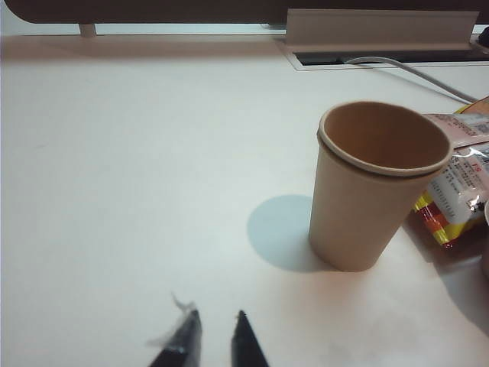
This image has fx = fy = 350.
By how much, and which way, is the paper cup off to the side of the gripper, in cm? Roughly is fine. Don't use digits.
Right seven centimetres
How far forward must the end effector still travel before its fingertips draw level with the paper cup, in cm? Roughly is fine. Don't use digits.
Nine centimetres
